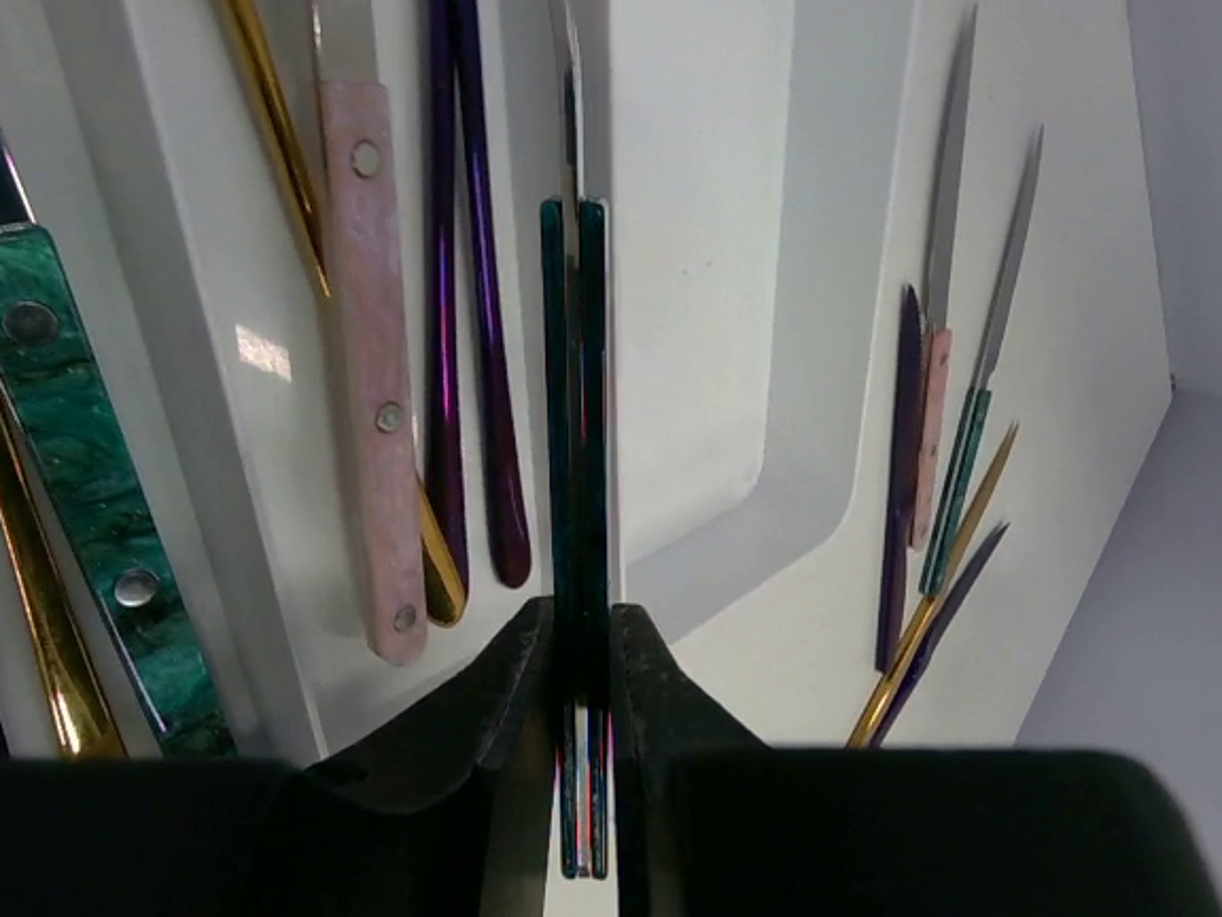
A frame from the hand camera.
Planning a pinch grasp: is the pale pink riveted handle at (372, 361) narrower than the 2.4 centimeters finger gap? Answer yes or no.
Yes
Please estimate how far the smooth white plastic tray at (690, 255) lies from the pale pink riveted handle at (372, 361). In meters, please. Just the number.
0.106
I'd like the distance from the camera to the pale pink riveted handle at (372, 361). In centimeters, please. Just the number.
15.4
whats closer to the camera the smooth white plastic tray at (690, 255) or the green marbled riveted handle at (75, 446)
green marbled riveted handle
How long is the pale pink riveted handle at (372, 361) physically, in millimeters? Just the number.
113
